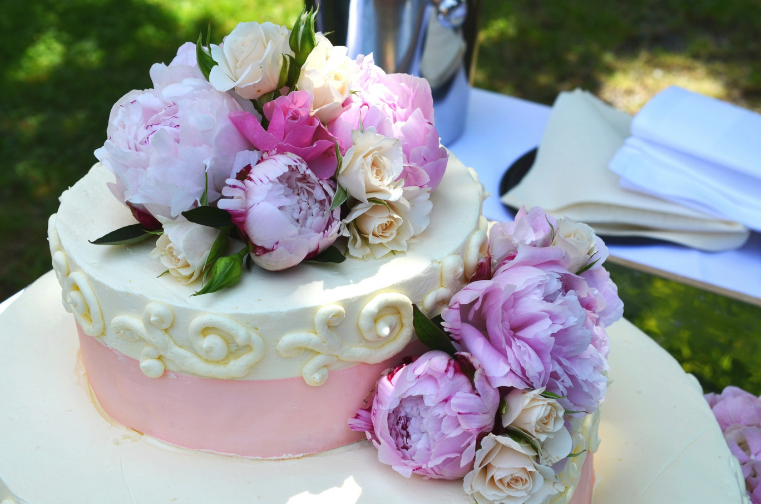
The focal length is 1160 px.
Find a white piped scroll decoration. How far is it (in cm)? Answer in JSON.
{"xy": [204, 337], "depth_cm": 66.1}
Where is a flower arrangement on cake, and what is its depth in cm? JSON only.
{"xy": [272, 154], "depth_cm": 65.7}
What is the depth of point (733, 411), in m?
0.868
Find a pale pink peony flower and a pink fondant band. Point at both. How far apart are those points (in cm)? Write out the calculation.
Pale pink peony flower: at (171, 142), depth ≈ 65.0 cm
Pink fondant band: at (230, 406), depth ≈ 69.3 cm
Difference in the image plane ≈ 15.6 cm
Depth difference = 69.3 − 65.0 = 4.3 cm
Distance = √(difference in the image plane² + depth difference²) = √(15.6² + 4.3²) = 16.2 cm
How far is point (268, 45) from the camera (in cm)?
65.9
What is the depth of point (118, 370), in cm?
71.6
